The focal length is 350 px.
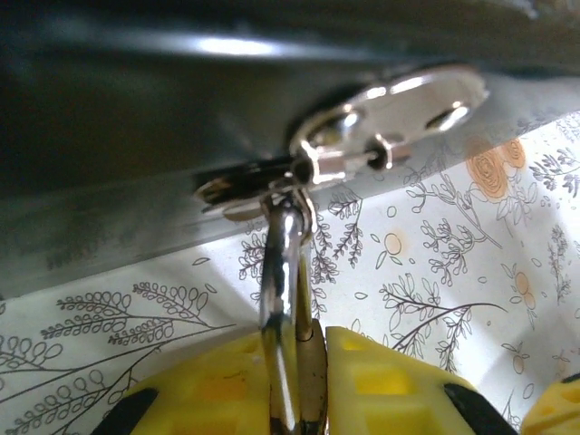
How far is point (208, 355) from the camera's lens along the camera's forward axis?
7.7cm

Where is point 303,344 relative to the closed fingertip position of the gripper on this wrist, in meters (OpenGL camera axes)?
(0.001, 0.003, 0.007)

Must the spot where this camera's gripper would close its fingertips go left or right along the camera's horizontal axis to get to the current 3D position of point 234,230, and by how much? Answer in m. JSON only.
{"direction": "left", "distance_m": 0.018}

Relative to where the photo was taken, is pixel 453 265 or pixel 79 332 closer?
pixel 79 332

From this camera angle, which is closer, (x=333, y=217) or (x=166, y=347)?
(x=166, y=347)

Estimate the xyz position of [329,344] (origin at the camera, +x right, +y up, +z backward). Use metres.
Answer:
(0.008, -0.029, -0.080)

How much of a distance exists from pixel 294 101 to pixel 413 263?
0.382ft

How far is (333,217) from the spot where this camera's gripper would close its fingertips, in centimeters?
5.0

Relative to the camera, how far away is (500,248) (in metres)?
0.181

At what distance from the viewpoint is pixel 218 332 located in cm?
9.6

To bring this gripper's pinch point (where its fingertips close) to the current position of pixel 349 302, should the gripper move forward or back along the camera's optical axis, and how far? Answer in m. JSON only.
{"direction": "forward", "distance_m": 0.028}

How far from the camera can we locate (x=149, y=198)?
0.052m

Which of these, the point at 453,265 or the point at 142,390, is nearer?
the point at 142,390

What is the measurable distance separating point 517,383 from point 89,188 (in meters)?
0.188

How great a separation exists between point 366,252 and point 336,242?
0.046 ft

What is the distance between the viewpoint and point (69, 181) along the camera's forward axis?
40 mm

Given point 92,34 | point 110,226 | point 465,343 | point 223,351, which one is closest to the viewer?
point 92,34

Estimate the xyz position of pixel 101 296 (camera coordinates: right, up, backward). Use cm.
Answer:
(-4.6, -1.9, -8.3)

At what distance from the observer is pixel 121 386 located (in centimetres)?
8.1

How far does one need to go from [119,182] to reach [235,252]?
0.062m

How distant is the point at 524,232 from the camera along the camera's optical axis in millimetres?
199

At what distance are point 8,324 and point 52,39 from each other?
0.237 ft

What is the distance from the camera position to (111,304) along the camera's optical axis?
84mm

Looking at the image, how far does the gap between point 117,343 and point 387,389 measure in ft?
0.204

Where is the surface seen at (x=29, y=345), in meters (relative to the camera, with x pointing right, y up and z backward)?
(-0.056, -0.027, -0.074)

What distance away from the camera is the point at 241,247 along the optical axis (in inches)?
4.16

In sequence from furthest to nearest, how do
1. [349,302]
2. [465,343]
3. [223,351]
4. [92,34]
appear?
[465,343] > [349,302] > [223,351] > [92,34]
